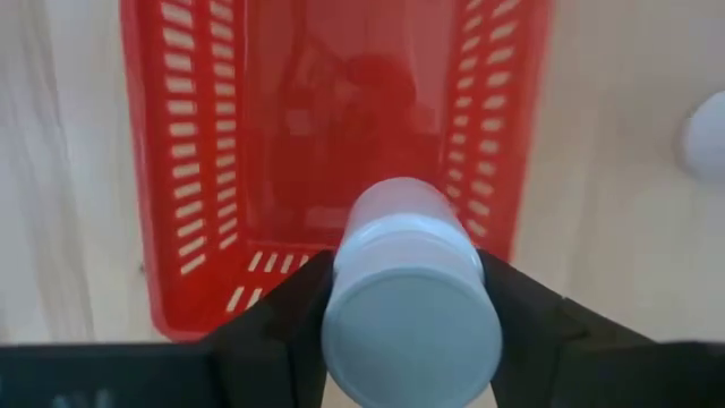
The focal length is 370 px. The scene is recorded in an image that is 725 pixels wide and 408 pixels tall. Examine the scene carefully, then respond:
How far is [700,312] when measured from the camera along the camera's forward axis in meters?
0.176

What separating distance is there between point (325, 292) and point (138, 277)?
0.491ft

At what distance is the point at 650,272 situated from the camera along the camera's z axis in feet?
0.564

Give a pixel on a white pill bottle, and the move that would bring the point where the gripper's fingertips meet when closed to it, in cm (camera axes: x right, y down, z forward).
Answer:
(410, 297), offset (-0.1, -0.1, -4.1)

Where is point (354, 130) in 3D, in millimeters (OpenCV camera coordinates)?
(-3, -32, 158)

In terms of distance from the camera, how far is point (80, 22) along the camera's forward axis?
0.496 feet

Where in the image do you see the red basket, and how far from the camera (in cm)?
(329, 135), 15.9 cm

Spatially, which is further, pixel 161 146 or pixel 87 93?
pixel 87 93

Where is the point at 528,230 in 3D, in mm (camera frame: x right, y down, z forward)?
(77, 12, 168)

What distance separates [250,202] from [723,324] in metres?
0.234

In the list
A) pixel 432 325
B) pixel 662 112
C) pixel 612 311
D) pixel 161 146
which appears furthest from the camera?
pixel 612 311

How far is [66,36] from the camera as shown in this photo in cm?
15.3

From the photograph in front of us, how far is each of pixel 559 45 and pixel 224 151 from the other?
142mm

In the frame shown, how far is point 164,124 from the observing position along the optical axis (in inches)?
4.63

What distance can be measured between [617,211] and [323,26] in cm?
15.2

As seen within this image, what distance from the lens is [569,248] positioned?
17.0 centimetres

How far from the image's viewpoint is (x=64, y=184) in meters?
0.170

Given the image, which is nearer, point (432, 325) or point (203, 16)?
point (432, 325)

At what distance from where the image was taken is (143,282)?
18.2 cm
